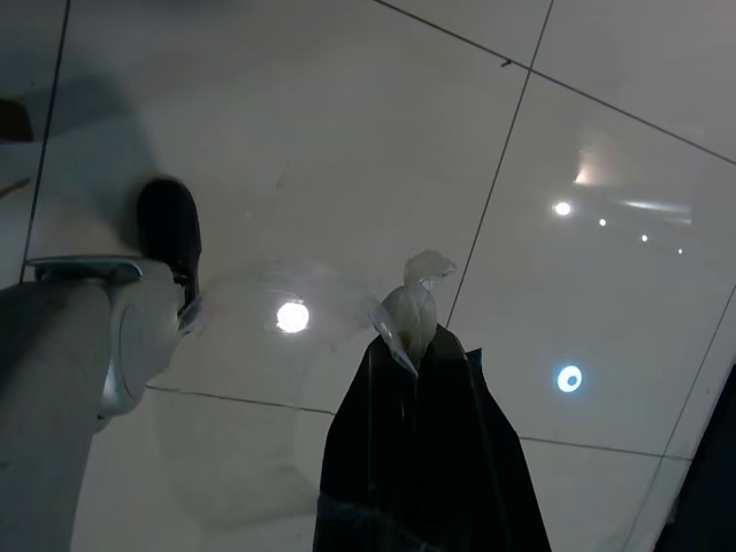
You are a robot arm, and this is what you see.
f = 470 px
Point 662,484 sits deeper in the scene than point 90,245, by 0.36 meters.
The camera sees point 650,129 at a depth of 0.75 meters.
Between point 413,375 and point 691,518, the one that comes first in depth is point 413,375.
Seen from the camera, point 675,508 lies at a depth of 0.94 meters.
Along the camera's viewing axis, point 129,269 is 0.30 meters out.
